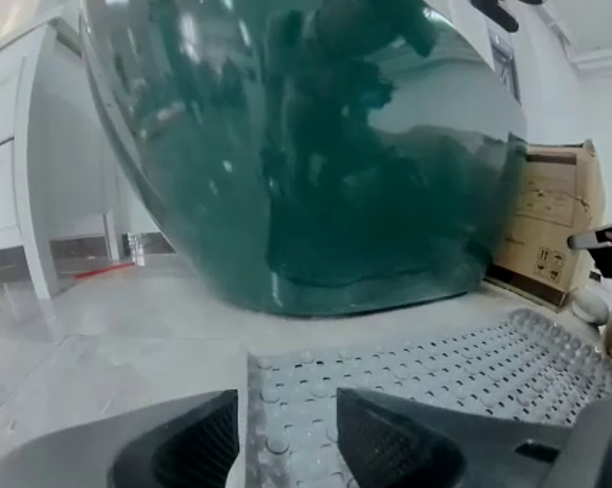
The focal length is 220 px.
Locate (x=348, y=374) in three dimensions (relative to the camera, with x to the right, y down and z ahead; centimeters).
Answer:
(5.6, 15.8, 23.5)

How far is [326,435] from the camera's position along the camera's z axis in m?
0.15

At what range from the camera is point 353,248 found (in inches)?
12.95

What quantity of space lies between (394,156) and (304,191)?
0.13m

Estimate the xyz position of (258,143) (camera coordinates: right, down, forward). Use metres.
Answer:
(-0.054, -0.121, 0.252)

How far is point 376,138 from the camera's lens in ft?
0.88

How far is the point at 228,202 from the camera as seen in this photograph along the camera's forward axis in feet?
0.94

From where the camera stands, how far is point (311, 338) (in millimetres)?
312

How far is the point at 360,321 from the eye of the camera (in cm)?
37.5

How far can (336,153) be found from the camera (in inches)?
10.51

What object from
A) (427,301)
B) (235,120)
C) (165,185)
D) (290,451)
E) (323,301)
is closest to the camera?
(290,451)

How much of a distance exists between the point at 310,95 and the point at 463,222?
371 millimetres

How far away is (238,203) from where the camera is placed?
0.29 m

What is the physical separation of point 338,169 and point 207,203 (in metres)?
0.18

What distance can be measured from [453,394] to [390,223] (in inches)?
9.84

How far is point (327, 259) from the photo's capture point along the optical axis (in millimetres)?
328

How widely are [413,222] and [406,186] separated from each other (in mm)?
64

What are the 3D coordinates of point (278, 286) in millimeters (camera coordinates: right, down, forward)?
(-44, 69, 342)

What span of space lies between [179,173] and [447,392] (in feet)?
1.48

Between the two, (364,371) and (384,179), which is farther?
(384,179)

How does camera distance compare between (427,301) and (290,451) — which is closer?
(290,451)

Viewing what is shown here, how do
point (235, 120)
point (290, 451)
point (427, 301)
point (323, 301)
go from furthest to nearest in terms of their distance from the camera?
point (427, 301), point (323, 301), point (235, 120), point (290, 451)

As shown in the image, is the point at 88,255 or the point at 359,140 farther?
the point at 88,255
